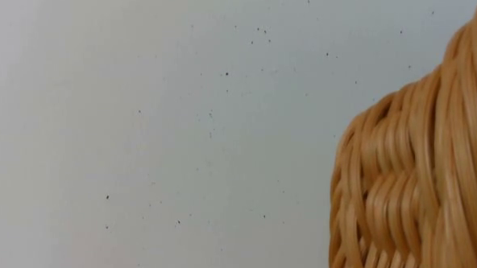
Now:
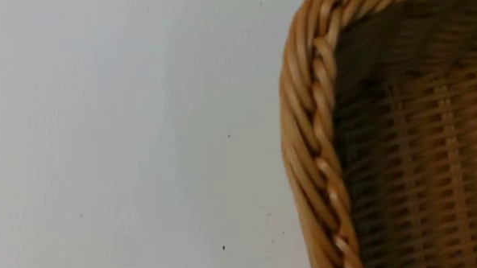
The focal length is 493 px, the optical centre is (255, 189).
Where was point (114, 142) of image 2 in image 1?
[41, 81]
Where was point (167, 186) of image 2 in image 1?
[74, 132]
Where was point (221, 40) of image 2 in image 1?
[155, 39]
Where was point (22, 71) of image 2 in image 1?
out of view
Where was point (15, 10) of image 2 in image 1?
out of view
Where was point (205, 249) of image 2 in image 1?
[87, 193]
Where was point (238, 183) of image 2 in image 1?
[133, 151]
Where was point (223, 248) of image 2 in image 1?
[103, 198]
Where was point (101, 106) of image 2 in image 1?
[41, 51]
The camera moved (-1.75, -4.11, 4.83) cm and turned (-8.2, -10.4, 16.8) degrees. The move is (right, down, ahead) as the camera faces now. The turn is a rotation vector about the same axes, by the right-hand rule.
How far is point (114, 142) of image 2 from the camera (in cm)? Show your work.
Same point in image 1: (41, 81)
Lens distortion: small
With the camera's turn undone = (41, 81) rotated by (8.2, 10.4, -16.8) degrees = (104, 68)
Parallax in y = 68 - 142 = -74 px
Pixels from centre = 68 - 189 = -121 px
Depth = (focal length * move down - pixels from centre * move ahead) / parallax = (493 * (-4.11) - (-121) * 4.83) / (-74) = (-2026.23 - (-584.43)) / (-74) = -1441.8 / (-74) = 19.5 cm
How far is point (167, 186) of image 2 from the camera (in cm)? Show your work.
Same point in image 1: (74, 132)
Lens distortion: small
With the camera's turn undone = (74, 132) rotated by (8.2, 10.4, -16.8) degrees = (148, 105)
Parallax in y = 105 - 186 = -81 px
Pixels from centre = 105 - 189 = -84 px
Depth = (focal length * move down - pixels from centre * move ahead) / parallax = (493 * (-4.11) - (-84) * 4.83) / (-81) = (-2026.23 - (-405.72)) / (-81) = -1620.51 / (-81) = 20.0 cm
